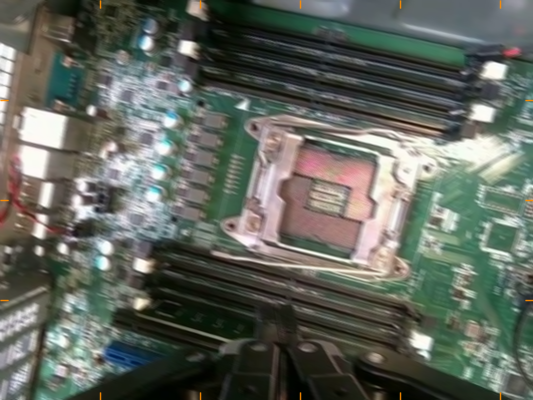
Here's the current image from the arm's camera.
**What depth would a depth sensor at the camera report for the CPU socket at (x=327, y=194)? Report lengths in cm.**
About 21.1 centimeters

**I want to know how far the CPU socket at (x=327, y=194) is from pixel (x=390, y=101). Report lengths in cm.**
About 5.7 centimeters

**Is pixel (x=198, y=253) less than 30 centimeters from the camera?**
Yep

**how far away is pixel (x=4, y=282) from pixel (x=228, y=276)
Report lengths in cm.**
About 12.1 centimeters

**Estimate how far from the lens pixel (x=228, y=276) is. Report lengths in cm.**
About 21.5 centimeters

